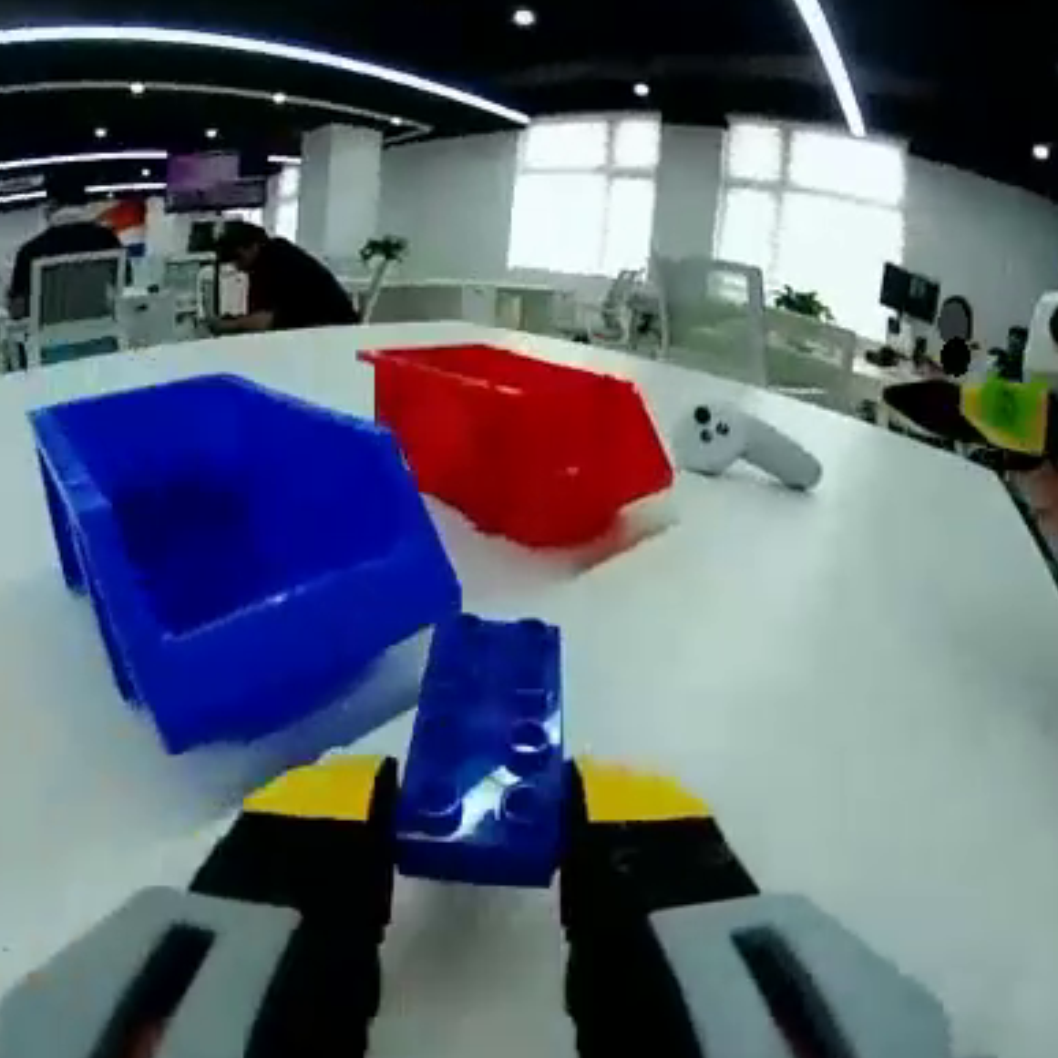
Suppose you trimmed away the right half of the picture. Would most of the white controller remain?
no
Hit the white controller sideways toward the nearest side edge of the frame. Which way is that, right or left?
right
